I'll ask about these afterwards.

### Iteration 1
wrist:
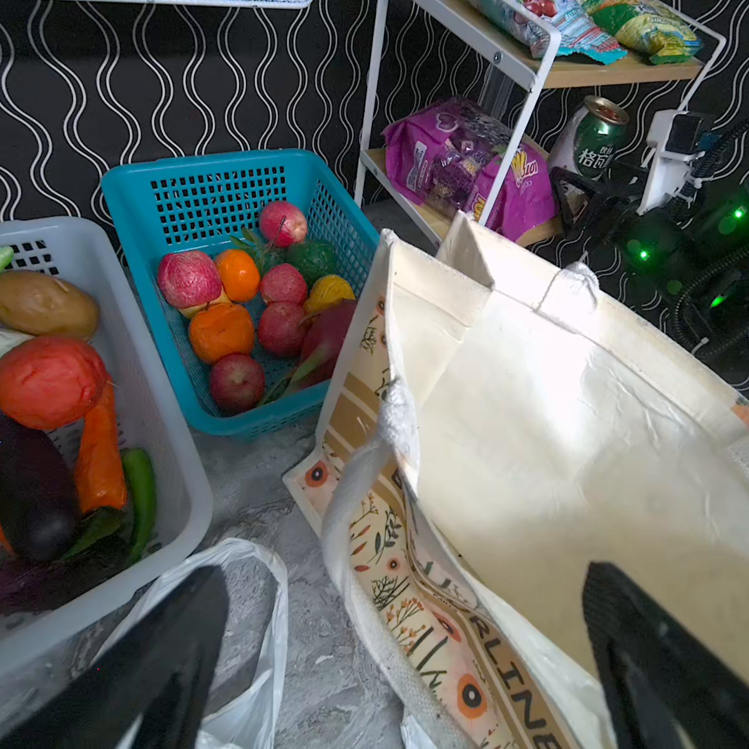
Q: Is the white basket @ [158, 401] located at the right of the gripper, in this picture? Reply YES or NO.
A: NO

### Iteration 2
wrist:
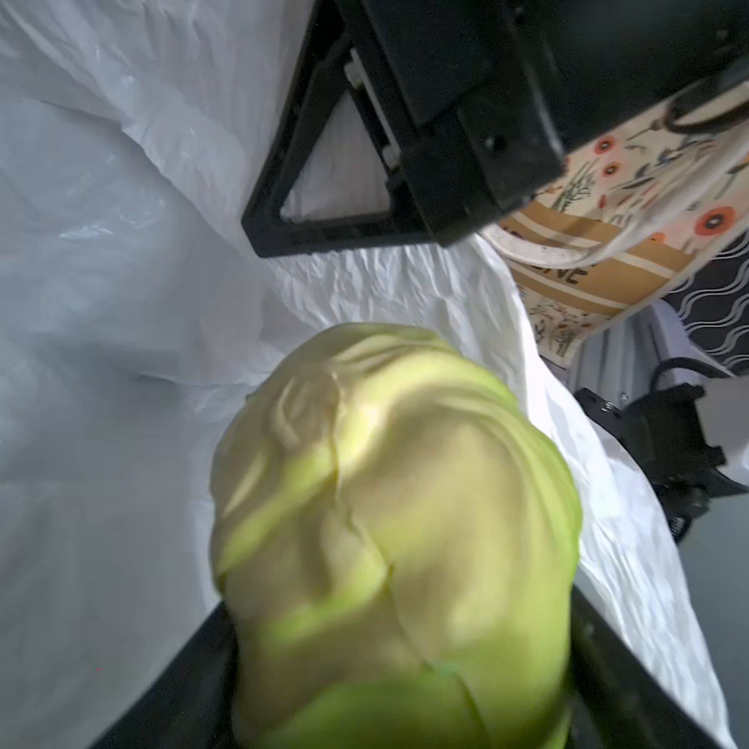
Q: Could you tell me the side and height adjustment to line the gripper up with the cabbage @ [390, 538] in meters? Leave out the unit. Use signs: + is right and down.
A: (-0.002, -0.036)

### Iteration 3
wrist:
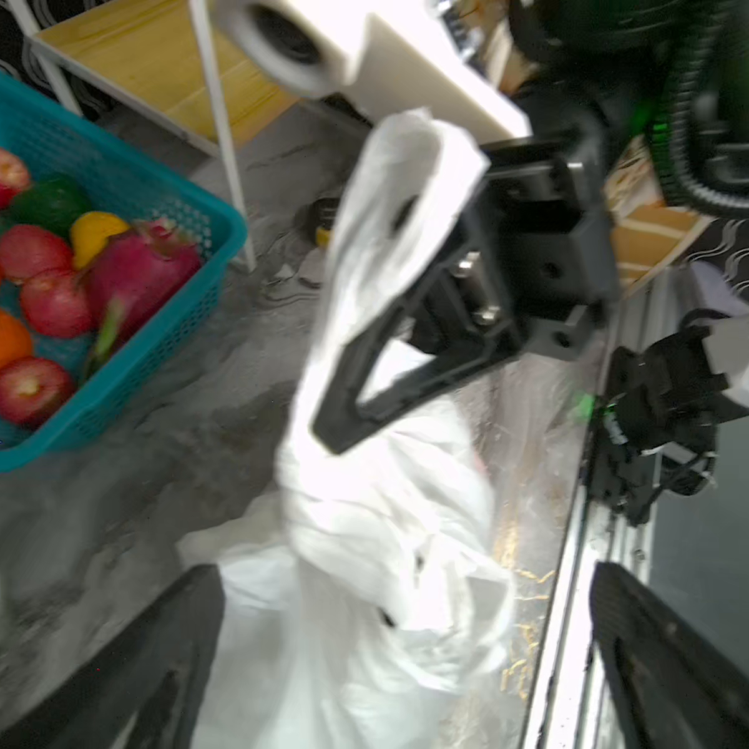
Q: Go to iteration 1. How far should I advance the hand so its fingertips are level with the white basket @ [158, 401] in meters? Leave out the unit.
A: 0.224

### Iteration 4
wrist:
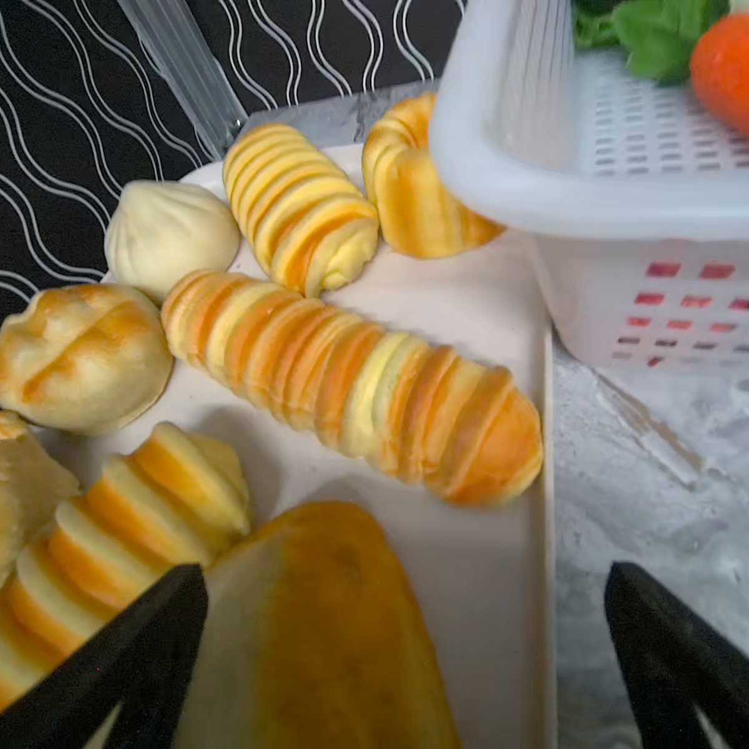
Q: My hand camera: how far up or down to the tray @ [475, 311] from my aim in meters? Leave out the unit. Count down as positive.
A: -0.017
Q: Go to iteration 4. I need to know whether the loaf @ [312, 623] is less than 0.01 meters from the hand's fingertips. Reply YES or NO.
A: NO
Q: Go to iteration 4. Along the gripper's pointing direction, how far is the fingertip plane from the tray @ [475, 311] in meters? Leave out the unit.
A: 0.117
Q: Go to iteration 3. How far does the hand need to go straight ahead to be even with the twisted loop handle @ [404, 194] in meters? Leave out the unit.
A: 0.066
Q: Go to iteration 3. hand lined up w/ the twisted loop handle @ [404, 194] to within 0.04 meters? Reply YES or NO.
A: NO
